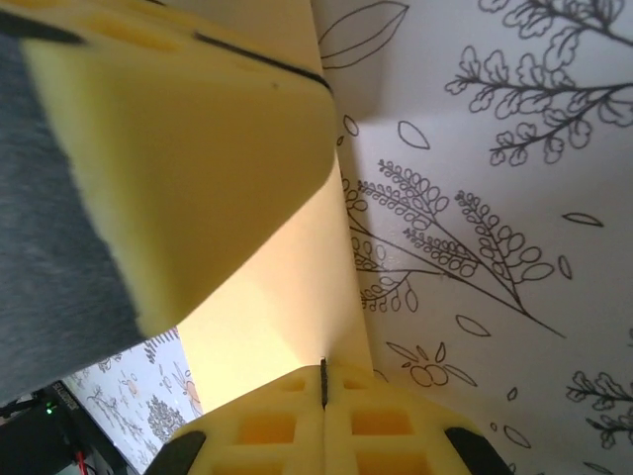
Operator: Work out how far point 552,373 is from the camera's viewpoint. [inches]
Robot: 2.6 in
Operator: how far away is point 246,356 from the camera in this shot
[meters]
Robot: 0.120 m
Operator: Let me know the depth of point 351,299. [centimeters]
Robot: 8.8 cm
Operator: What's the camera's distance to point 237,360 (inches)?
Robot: 4.9 in
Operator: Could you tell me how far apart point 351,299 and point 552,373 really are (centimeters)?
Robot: 4.1 cm
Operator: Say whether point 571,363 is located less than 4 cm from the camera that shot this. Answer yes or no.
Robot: no
